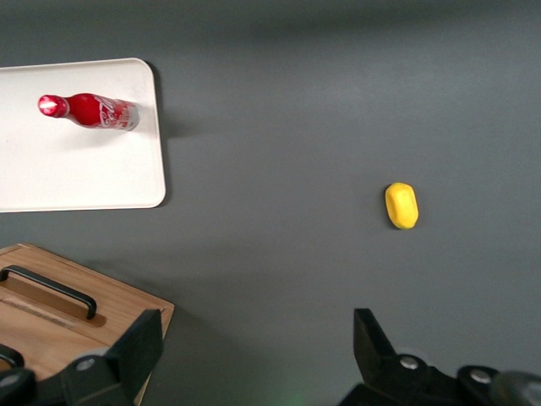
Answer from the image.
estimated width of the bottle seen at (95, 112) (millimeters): 49
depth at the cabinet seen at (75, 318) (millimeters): 503
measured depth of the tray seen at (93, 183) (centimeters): 62
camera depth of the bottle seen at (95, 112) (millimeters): 469
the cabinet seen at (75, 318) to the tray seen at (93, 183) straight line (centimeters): 25
